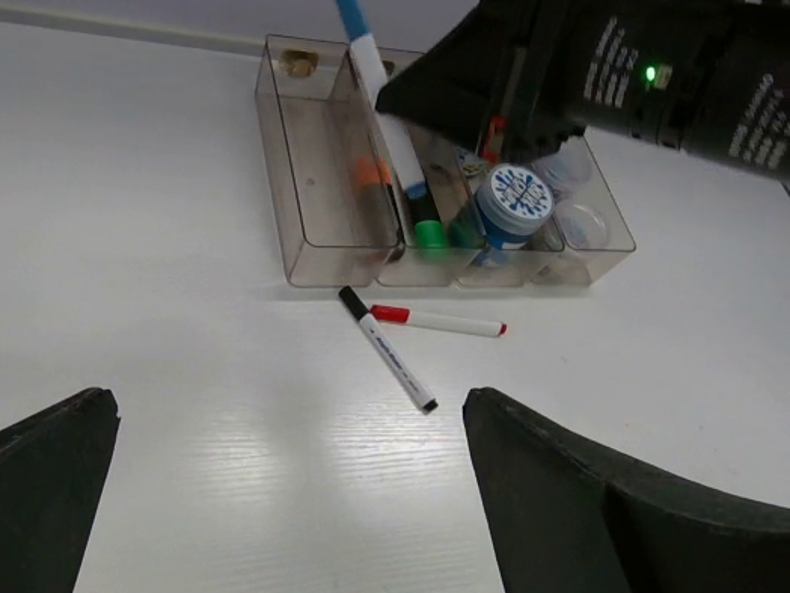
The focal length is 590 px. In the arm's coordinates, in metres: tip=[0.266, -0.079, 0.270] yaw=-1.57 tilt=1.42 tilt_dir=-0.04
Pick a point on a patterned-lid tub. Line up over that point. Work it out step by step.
Patterned-lid tub: at (514, 196)
Going straight down, the gripper lands at: (199, 563)
Error right in the picture ~ 0.231 m
Error up in the picture ~ 0.289 m
Picture right, in the arm's axes = (cos(yaw), sin(yaw)) = (cos(-1.57), sin(-1.57)) = (0.001, -1.000)
Picture up, in the arm's axes = (-sin(yaw), cos(yaw)) = (1.000, 0.001)
Move = error right * picture right + error up * picture up = 0.231 * (0.001, -1.000) + 0.289 * (1.000, 0.001) = (0.289, -0.231) m
Target = tip + move = (0.266, -0.079) + (0.289, -0.231) = (0.555, -0.310) m
Distance to move = sqrt(0.289**2 + (-0.231)**2) = 0.370 m
Lined up already (within 0.02 m)? 0.370 >= 0.02, so no
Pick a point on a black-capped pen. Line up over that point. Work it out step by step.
Black-capped pen: at (386, 349)
Going straight down, the gripper lands at: (199, 563)
Error right in the picture ~ 0.134 m
Error up in the picture ~ 0.167 m
Picture right, in the arm's axes = (cos(yaw), sin(yaw)) = (cos(-1.57), sin(-1.57)) = (0.001, -1.000)
Picture up, in the arm's axes = (-sin(yaw), cos(yaw)) = (1.000, 0.001)
Move = error right * picture right + error up * picture up = 0.134 * (0.001, -1.000) + 0.167 * (1.000, 0.001) = (0.167, -0.134) m
Target = tip + move = (0.266, -0.079) + (0.167, -0.134) = (0.433, -0.213) m
Distance to move = sqrt(0.167**2 + (-0.134)**2) = 0.214 m
Lined up already (within 0.02 m)? 0.214 >= 0.02, so no
